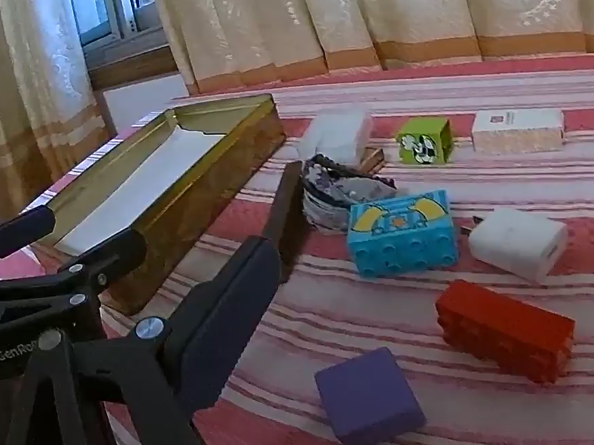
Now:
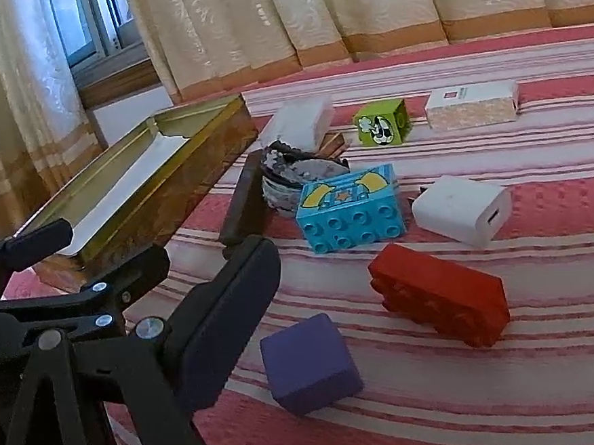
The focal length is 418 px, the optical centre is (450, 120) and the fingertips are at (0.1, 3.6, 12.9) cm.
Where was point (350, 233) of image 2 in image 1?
[402, 260]
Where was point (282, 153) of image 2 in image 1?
[326, 168]
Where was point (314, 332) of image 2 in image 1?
[377, 367]
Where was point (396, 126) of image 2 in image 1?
[440, 146]
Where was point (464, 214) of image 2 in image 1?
[525, 249]
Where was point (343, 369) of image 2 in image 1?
[411, 407]
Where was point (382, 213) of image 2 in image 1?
[439, 242]
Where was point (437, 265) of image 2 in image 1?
[504, 303]
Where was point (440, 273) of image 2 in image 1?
[507, 311]
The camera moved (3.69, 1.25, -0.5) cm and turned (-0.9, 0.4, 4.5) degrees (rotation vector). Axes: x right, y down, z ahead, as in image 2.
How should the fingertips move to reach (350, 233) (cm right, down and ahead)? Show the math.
Match in image 1: (402, 260)
Lens distortion: small
Without the rotation = (402, 260) rotated by (0.9, -0.4, -4.5) degrees = (410, 256)
Parallax in x = 410 - 350 = 60 px
Pixels from centre = 410 - 450 = -40 px
Depth = (focal length · move right - pixels from centre · move ahead) / parallax = (418 · 3.69 - (-40) · (-0.5)) / 60 = (1542.42 - 20) / 60 = 1522.42 / 60 = 25.4 cm
Right of the camera ≈ -6.4 cm
Down from the camera ≈ 7.2 cm
From the fingertips = (right, down, depth) - fingertips = (-6.4, 7.2, 25.4) - (0.1, 3.6, 12.9) = (-6.5, 3.6, 12.5) cm
Between the fingers? no
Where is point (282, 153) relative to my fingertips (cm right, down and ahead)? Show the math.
Match in image 1: (326, 168)
Lens distortion: too large to triangulate
Depth ≈ 29.7 cm
Right of the camera ≈ -12.7 cm
Down from the camera ≈ 2.5 cm
From the fingertips = (right, down, depth) - fingertips = (-12.7, 2.5, 29.7) - (0.1, 3.6, 12.9) = (-12.8, -1.1, 16.8) cm
Between the fingers? no
